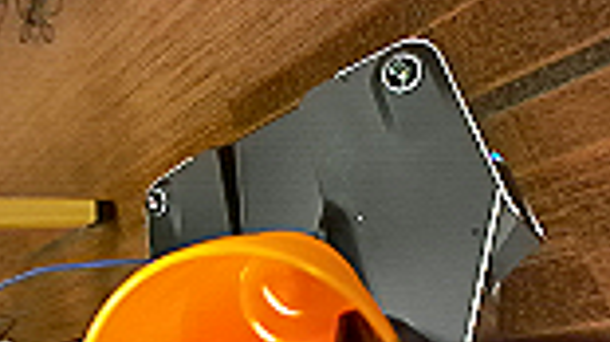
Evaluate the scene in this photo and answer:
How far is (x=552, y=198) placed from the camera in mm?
617

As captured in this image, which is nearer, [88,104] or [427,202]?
[427,202]

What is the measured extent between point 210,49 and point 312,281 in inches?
41.42

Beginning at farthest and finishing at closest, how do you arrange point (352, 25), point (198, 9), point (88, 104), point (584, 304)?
point (88, 104), point (198, 9), point (352, 25), point (584, 304)

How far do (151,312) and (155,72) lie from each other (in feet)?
3.942

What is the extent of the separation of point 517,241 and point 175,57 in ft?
3.551

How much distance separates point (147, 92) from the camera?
120.4 cm

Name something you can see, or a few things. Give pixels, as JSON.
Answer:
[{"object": "bright orange bowl", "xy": [234, 304]}]

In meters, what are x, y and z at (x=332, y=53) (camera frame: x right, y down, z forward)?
(0.067, -0.285, 0.854)

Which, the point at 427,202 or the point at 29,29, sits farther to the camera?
the point at 29,29

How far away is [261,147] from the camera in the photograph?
2.091 feet

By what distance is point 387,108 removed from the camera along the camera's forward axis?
48.4 centimetres

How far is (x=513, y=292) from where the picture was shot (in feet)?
2.100

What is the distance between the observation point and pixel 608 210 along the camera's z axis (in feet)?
1.899

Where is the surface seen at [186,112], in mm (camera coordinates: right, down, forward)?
(-361, -182, 1100)

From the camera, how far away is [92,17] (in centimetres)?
140.2

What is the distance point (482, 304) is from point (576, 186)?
359 millimetres

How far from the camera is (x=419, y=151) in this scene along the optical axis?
459 mm
